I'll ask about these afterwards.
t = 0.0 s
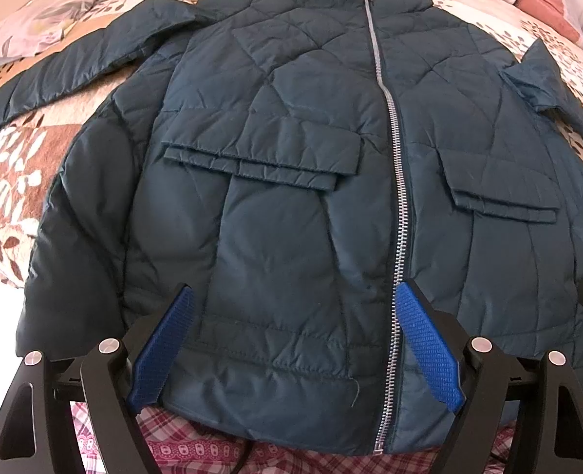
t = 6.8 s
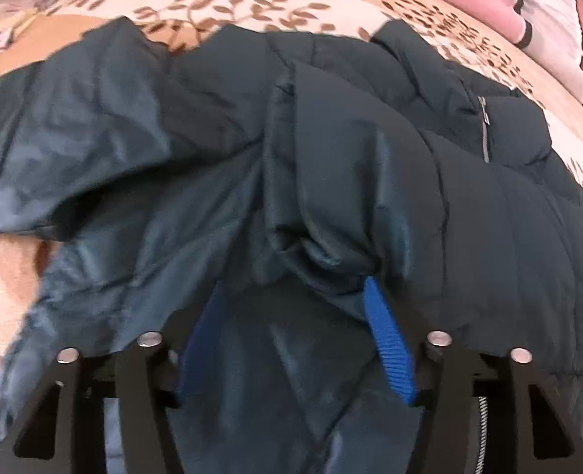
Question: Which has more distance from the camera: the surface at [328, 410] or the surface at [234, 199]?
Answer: The surface at [234, 199]

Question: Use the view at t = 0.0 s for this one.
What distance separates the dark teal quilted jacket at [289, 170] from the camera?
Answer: 19.0 cm

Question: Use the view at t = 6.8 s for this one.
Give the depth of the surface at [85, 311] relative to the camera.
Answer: 10.4 cm

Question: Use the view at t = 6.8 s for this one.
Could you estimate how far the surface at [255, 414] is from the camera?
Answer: 10.2 cm

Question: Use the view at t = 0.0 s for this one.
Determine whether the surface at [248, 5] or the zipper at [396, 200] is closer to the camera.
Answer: The zipper at [396, 200]

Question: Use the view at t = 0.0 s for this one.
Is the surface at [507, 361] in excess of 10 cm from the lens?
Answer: No

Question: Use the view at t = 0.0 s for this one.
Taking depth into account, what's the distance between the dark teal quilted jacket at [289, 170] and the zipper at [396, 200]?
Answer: 7.3 cm

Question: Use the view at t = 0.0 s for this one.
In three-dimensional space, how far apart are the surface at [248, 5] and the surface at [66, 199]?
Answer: 34.2 cm

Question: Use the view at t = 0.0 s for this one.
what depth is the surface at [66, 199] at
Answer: 16.4 cm

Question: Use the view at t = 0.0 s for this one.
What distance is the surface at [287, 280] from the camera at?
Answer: 17.1 cm

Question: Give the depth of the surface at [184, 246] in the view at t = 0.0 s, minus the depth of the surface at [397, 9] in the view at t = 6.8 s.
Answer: -18.4 cm

